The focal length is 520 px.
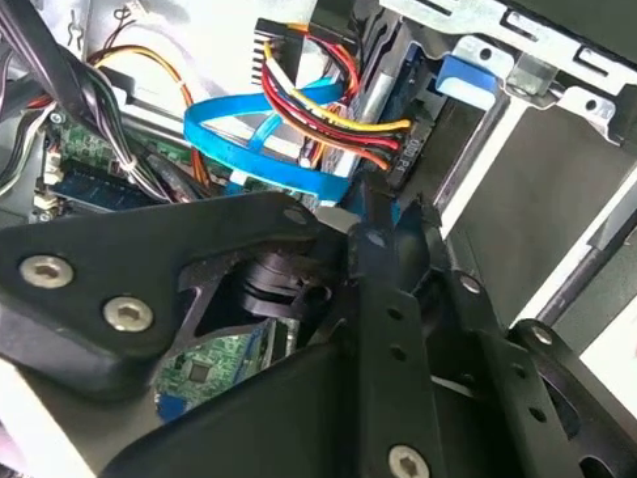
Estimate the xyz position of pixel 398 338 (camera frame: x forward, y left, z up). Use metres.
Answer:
(0.085, -0.013, -0.016)

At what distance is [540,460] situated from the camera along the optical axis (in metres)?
0.071

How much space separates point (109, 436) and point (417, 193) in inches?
5.04

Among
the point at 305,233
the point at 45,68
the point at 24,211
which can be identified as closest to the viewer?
the point at 305,233

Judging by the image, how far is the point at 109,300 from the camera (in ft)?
0.234

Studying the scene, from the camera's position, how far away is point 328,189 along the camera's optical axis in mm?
162

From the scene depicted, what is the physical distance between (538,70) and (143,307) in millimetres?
132

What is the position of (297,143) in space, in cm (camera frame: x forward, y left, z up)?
(32.7, 1.2, 6.0)

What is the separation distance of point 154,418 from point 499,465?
50 mm

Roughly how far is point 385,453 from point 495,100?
0.113 meters

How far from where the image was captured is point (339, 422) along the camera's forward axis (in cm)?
7.3

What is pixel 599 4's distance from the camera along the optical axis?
118 mm

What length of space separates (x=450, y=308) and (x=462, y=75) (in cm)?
6.8

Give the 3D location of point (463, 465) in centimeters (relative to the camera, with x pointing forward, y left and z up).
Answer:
(7.5, -2.1, -3.3)

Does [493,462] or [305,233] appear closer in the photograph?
[493,462]

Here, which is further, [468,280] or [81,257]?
[468,280]

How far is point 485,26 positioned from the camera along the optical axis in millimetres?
126

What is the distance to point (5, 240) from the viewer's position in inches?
2.86

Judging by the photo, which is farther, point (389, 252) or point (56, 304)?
point (389, 252)

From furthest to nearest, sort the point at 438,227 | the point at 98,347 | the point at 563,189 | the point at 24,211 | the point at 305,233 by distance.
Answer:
the point at 24,211, the point at 563,189, the point at 438,227, the point at 305,233, the point at 98,347

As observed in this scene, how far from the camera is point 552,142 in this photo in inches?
9.33

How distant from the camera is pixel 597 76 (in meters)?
0.131

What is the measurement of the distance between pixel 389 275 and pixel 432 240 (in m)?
0.035
